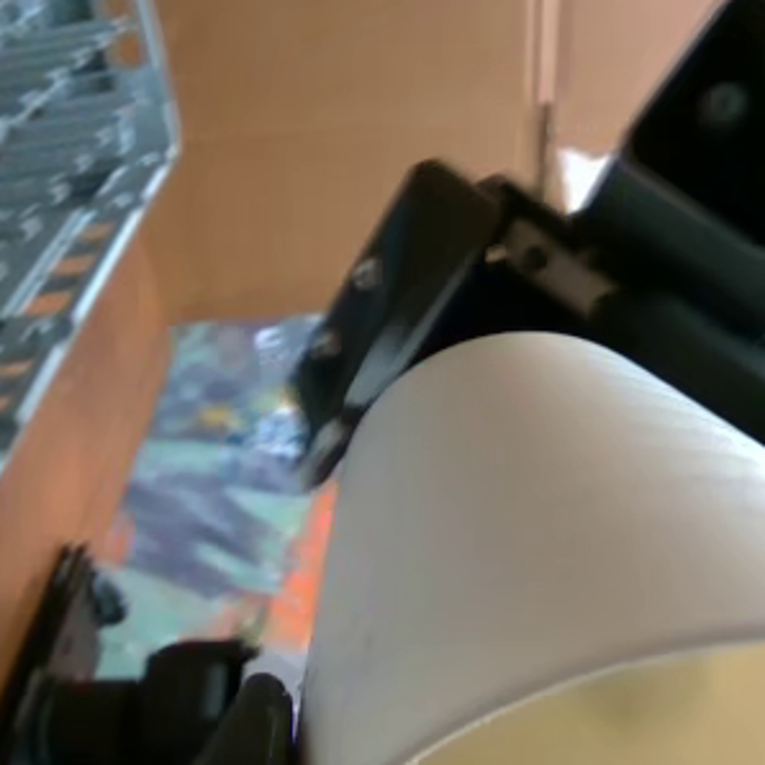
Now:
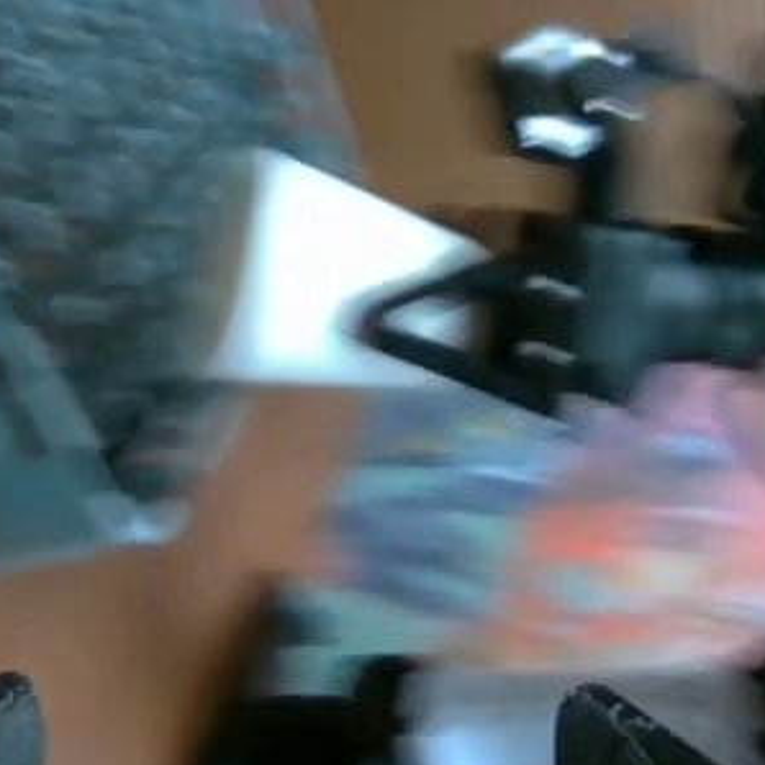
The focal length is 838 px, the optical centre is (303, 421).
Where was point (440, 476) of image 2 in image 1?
[230, 454]
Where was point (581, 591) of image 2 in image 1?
hidden
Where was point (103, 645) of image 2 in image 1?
out of view
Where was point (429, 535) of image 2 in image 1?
[219, 513]
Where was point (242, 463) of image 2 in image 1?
[45, 426]
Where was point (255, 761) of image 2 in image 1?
[56, 754]
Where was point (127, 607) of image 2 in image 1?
out of view
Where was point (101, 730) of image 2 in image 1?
out of view
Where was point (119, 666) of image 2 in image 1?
out of view
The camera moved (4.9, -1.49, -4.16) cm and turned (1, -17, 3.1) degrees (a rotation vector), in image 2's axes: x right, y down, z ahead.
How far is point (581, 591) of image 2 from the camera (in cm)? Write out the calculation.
Same point in image 1: hidden, so can't triangulate
Depth by eye ≈ 98.6 cm
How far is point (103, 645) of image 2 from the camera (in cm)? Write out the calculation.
Same point in image 1: out of view, so can't triangulate
Depth by eye ≈ 51.2 cm
